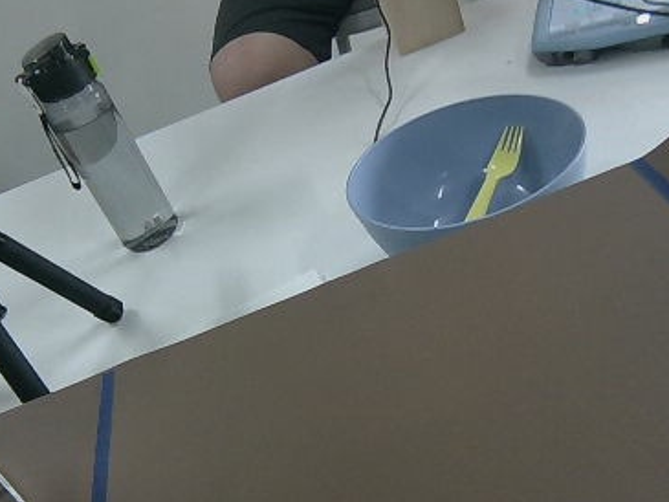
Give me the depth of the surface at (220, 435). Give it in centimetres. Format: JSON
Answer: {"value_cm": 50.6}
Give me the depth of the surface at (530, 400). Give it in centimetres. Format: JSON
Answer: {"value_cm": 43.8}
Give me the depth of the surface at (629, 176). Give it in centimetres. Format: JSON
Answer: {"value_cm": 55.3}
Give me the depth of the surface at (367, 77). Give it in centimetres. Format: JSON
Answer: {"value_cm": 108.2}
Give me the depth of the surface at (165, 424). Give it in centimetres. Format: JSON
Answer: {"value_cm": 53.2}
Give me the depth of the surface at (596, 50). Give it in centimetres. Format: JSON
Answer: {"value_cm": 90.7}
